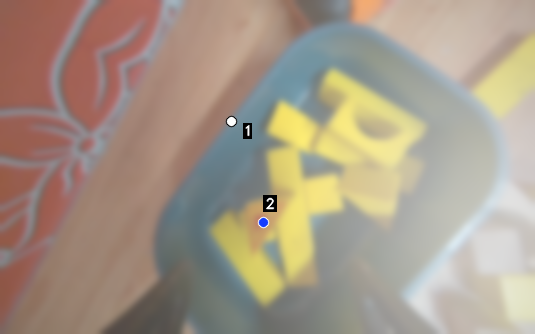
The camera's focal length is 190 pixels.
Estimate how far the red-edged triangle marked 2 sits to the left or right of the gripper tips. Left by 0.2 inches
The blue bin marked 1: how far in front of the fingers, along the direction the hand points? 3.3 inches
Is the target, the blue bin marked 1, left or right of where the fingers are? Left
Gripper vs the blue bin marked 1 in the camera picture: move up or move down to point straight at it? Up
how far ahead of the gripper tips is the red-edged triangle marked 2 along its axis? 1.8 inches
